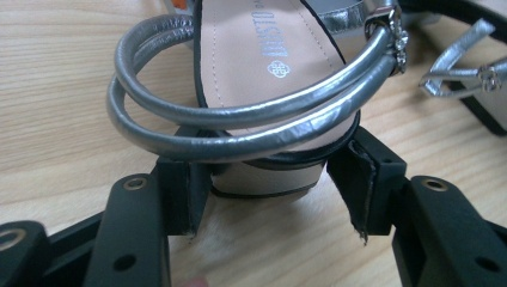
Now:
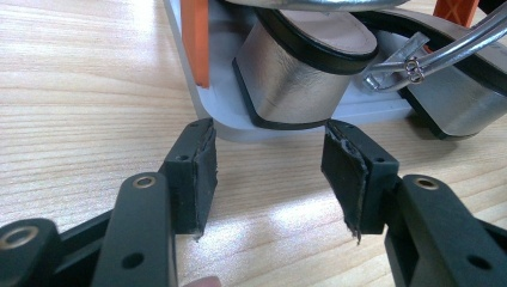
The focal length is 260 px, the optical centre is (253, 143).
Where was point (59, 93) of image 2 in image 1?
[52, 27]
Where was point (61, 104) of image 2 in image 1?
[55, 35]
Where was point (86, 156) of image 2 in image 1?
[83, 74]
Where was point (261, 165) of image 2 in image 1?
hidden
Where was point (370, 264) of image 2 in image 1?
hidden
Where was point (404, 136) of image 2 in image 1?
hidden
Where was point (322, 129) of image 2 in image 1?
hidden
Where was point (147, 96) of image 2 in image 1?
[132, 25]
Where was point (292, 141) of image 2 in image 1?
hidden
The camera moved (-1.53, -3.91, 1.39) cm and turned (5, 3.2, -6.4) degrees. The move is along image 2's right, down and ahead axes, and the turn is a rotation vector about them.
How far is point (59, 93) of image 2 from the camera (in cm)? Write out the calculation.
Same point in image 1: (52, 27)
Lens distortion: small
Without the rotation = (52, 27) rotated by (-5, -3.2, 6.4) degrees = (50, 27)
Parallax in y = 27 - 93 = -66 px
Pixels from centre = 27 - 143 = -116 px
Depth = (focal length × move down - pixels from centre × move ahead) / parallax = (260 × (-3.91) - (-116) × 1.39) / (-66) = (-1016.6 - (-161.24)) / (-66) = -855.36 / (-66) = 13.0 cm
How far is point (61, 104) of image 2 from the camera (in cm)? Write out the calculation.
Same point in image 1: (55, 35)
Lens distortion: small
Without the rotation = (55, 35) rotated by (-5, -3.2, 6.4) degrees = (51, 35)
Parallax in y = 35 - 104 = -69 px
Pixels from centre = 35 - 143 = -108 px
Depth = (focal length × move down - pixels from centre × move ahead) / parallax = (260 × (-3.91) - (-108) × 1.39) / (-69) = (-1016.6 - (-150.12)) / (-69) = -866.48 / (-69) = 12.6 cm
